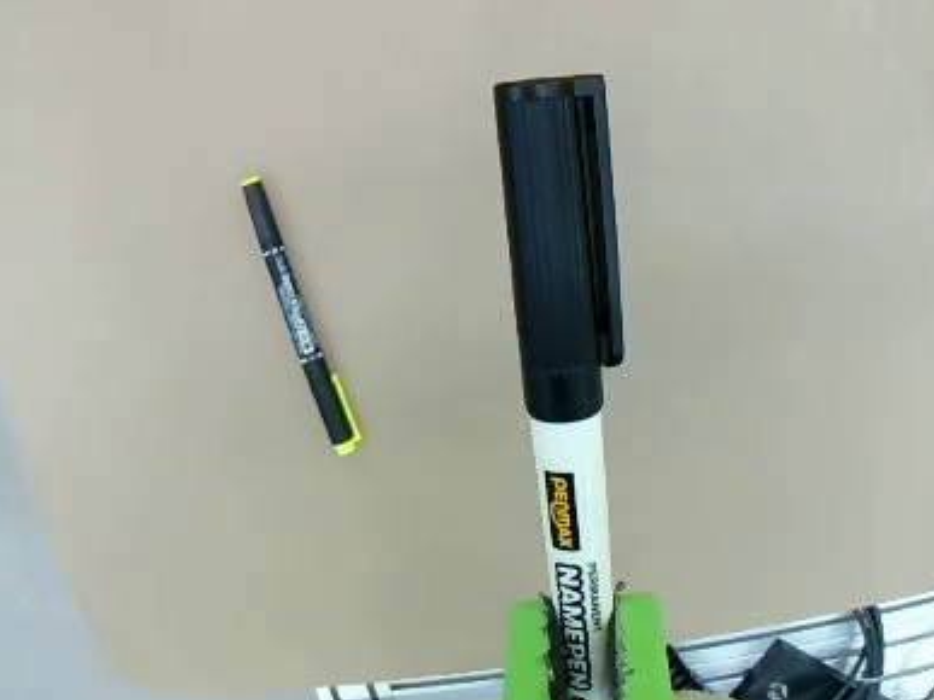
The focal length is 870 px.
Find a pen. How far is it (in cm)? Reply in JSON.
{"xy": [324, 380], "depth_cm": 39.2}
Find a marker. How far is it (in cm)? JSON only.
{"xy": [553, 136], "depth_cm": 10.9}
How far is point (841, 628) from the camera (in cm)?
57.4
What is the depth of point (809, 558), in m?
0.407
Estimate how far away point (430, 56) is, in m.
0.358
